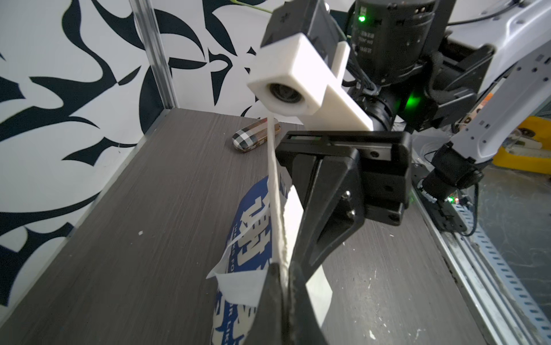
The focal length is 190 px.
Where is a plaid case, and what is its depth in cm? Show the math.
Position in the image: (249, 137)
Endpoints: (247, 126), (257, 146)
Size in the image = √((257 - 247)² + (146 - 126)²) = 22 px
Physical size ≈ 6.1 cm
Depth = focal length × physical size / size in the image = 190 × 6.1 / 22 = 52.7 cm
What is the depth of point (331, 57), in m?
0.097
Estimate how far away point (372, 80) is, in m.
0.159
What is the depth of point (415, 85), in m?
0.178
